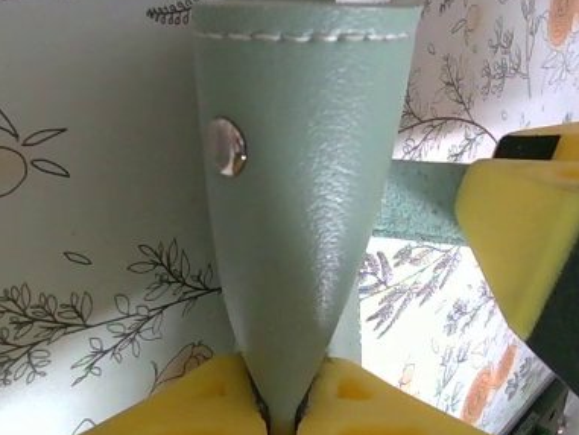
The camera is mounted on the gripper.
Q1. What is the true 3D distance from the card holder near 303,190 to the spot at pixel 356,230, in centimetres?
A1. 1.0 cm

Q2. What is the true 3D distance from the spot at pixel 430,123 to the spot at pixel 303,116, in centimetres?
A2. 13.5 cm

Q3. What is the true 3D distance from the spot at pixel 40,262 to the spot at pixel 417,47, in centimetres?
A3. 12.2 cm

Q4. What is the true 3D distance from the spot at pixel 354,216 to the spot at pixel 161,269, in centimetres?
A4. 5.7 cm

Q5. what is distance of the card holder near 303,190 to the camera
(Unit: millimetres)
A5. 67 mm

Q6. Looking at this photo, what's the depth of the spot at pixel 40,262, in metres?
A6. 0.095 m

